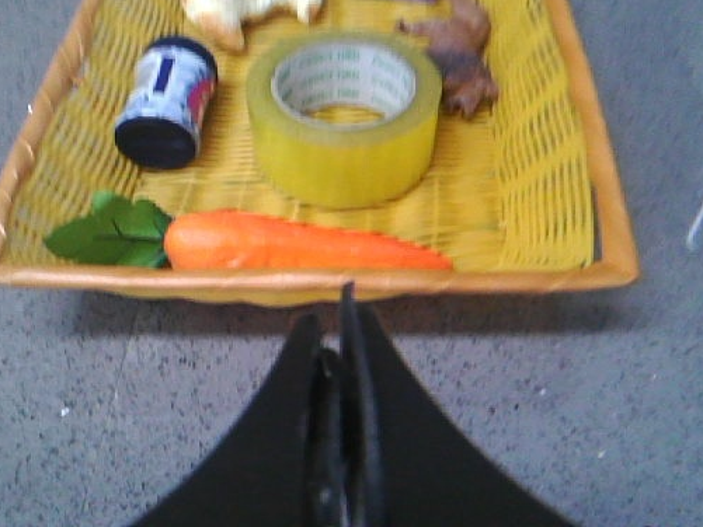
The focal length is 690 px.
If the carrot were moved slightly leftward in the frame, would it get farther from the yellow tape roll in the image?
Yes.
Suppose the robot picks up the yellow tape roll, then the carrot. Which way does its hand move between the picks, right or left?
Left.
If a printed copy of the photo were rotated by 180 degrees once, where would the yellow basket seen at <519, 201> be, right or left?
Left.
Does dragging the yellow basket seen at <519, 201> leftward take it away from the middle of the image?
No.
